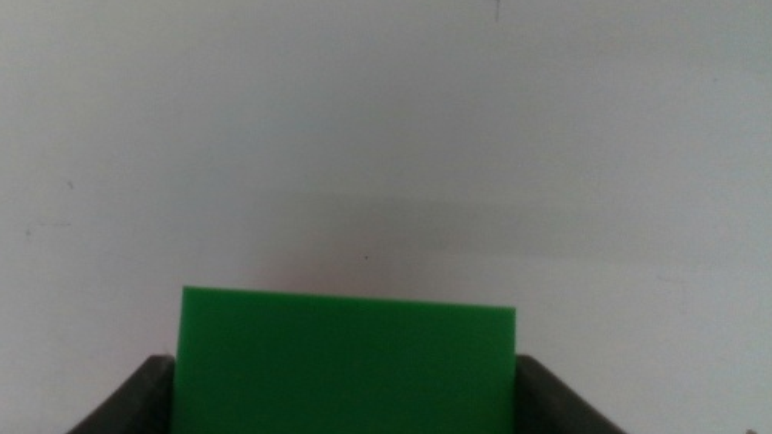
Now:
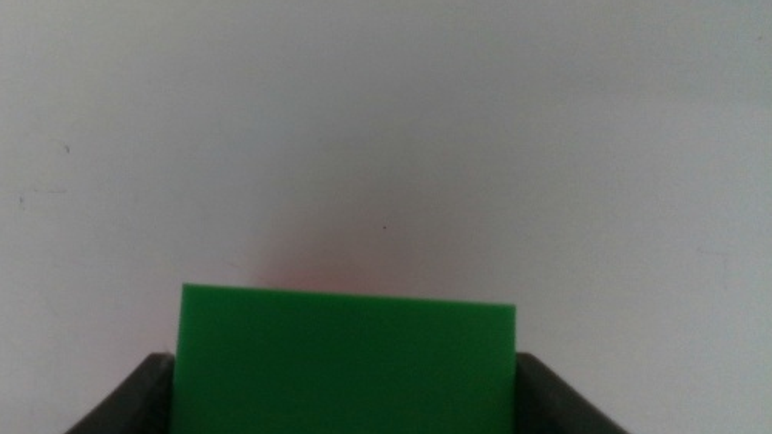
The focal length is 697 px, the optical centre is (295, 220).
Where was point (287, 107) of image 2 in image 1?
[276, 144]
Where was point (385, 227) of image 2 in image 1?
[367, 256]
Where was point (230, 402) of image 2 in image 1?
moved
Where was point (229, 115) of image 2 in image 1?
[221, 152]
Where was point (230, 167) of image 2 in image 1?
[223, 201]
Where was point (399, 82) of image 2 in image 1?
[379, 121]
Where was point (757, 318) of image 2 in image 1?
[714, 340]
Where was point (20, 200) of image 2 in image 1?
[28, 232]
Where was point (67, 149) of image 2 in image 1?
[70, 184]
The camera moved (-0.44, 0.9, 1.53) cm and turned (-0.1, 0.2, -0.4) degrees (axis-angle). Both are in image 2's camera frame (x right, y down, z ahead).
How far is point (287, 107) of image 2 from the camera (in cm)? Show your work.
Same point in image 1: (276, 144)
Lens distortion: small
Without the rotation = (276, 144) rotated by (0.1, -0.2, 0.4) degrees = (274, 143)
Shift in y = 143 - 107 = 36 px
Pixels from centre = 143 - 220 = -77 px
Depth = (focal length × move down - pixels from centre × move ahead) / shift = (697 × 0.9 - (-77) × 1.53) / 36 = (627.3 - (-117.81)) / 36 = 745.11 / 36 = 20.7 cm
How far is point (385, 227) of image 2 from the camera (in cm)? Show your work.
Same point in image 1: (367, 256)
Lens distortion: small
Without the rotation = (367, 256) rotated by (0.1, -0.2, 0.4) degrees = (364, 255)
Shift in y = 255 - 227 = 28 px
Pixels from centre = 255 - 220 = 35 px
Depth = (focal length × move down - pixels from centre × move ahead) / shift = (697 × 0.9 - 35 × 1.53) / 28 = (627.3 - 53.55) / 28 = 573.75 / 28 = 20.5 cm
